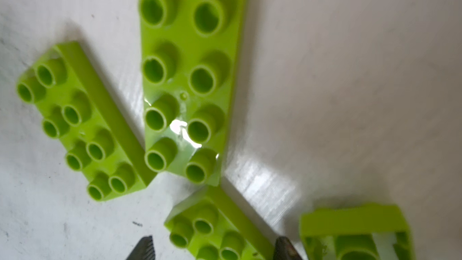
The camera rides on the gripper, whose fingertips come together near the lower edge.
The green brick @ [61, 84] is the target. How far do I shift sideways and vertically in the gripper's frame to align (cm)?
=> 6 cm left, 6 cm up
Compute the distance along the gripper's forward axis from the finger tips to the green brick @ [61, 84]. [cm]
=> 2 cm
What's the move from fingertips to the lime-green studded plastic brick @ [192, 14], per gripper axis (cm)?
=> 1 cm left, 8 cm up, 1 cm forward
